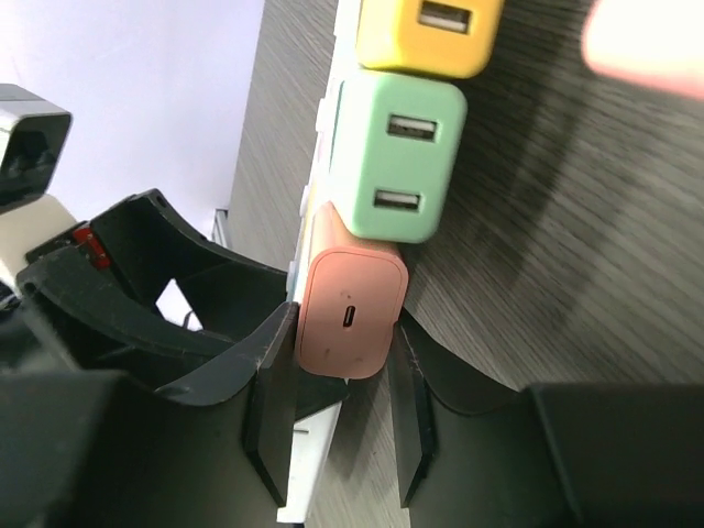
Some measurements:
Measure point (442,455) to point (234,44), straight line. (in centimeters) 53.2
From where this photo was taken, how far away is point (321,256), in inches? 4.5
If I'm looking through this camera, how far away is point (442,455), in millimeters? 64
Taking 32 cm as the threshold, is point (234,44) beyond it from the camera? yes
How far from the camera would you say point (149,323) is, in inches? 6.0
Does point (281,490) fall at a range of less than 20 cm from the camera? yes
